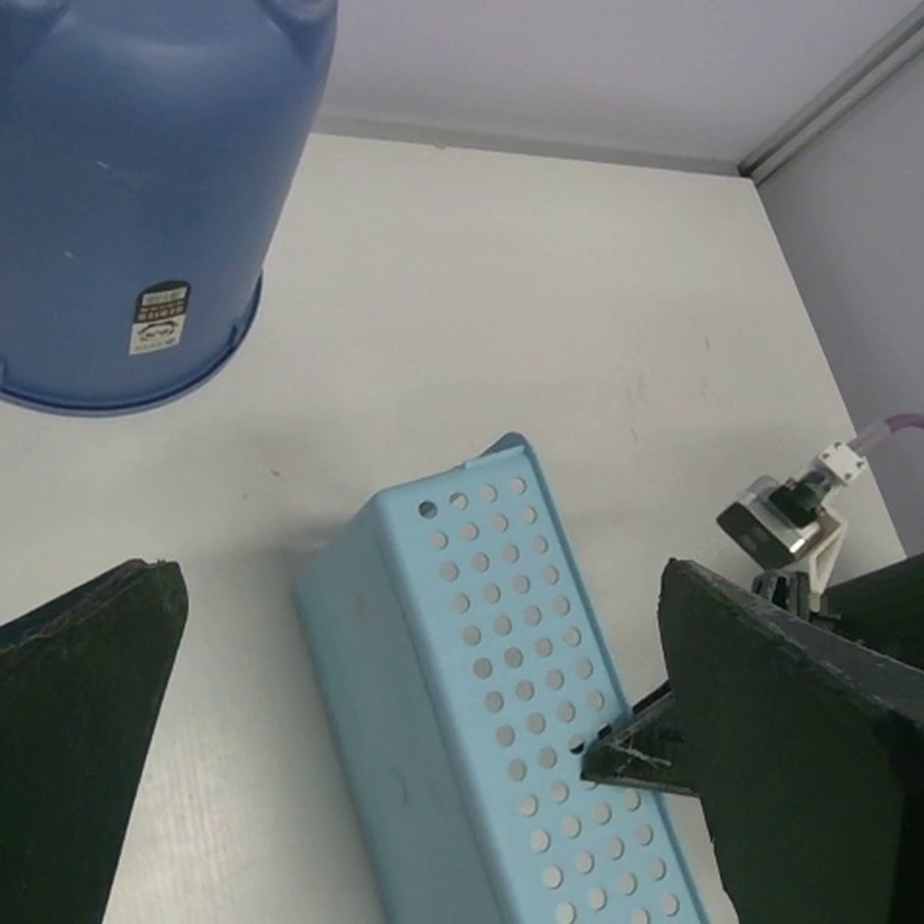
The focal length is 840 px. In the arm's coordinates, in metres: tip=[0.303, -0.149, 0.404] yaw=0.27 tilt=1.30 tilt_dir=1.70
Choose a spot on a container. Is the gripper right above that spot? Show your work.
Container: pixel (91, 124)
Spot straight below the gripper: (131, 736)
Offset right in the picture ~ -0.072 m
Offset up in the picture ~ 0.209 m
Picture right, in the arm's axes = (cos(yaw), sin(yaw)) = (cos(0.27), sin(0.27)) = (0.964, 0.267)
Picture up, in the arm's axes = (-sin(yaw), cos(yaw)) = (-0.267, 0.964)
Move = offset right * picture right + offset up * picture up = -0.072 * (0.964, 0.267) + 0.209 * (-0.267, 0.964) = (-0.125, 0.182) m
New position = tip + move = (0.303, -0.149) + (-0.125, 0.182) = (0.178, 0.033) m
Length of the move = sqrt((-0.125)**2 + 0.182**2) = 0.221 m
Lined up (within 0.02 m)? 0.221 >= 0.02, so no
